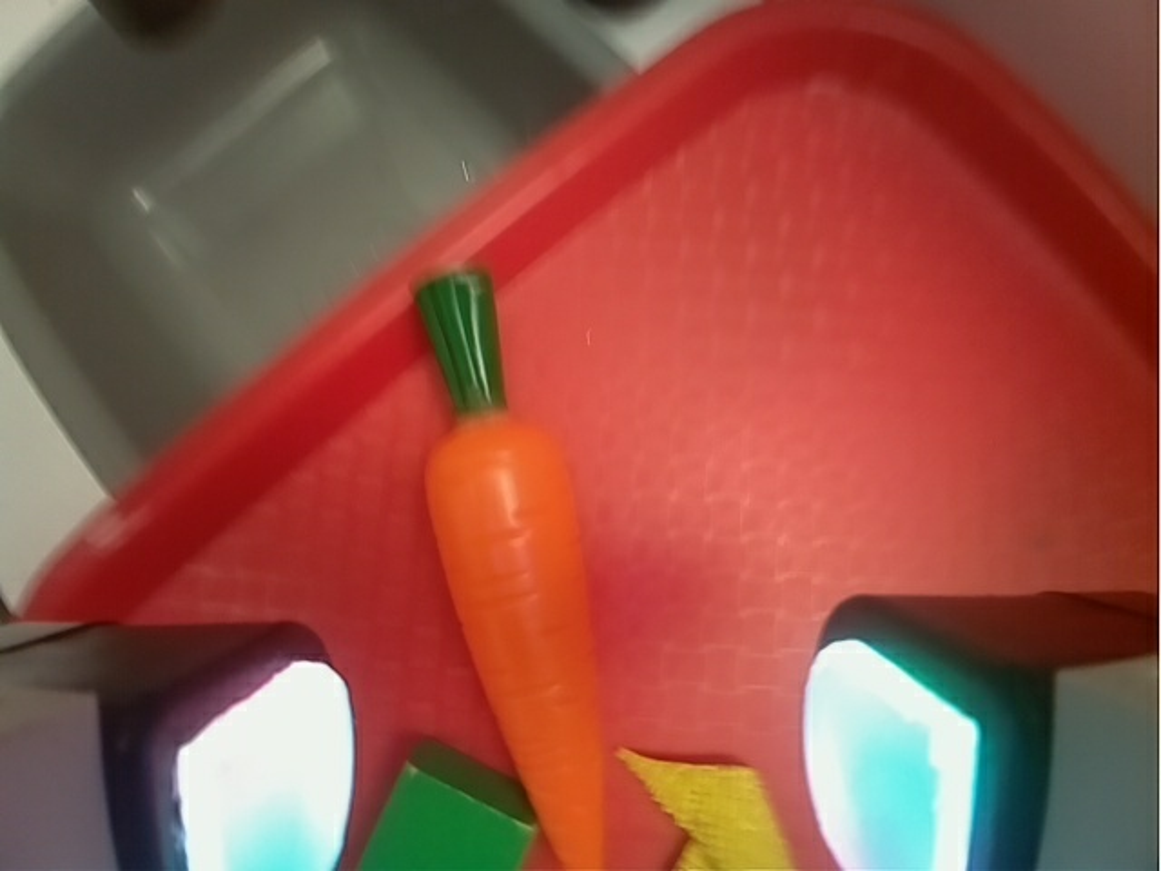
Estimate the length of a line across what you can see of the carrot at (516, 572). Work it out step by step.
Real size ≈ 2.7 cm
Edges: (450, 588), (580, 558)
Size in the image = √((580 - 450)² + (588 - 558)²) = 133 px
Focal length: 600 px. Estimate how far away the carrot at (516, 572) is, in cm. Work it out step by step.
Distance = focal length · real size / size in the image = 600 · 2.7 / 133 = 12.2 cm
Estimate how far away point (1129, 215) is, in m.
0.128
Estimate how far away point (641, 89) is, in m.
0.135
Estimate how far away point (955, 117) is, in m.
0.138
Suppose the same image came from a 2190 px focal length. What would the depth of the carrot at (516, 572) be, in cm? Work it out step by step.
Distance = focal length · real size / size in the image = 2190 · 2.7 / 133 = 44.5 cm
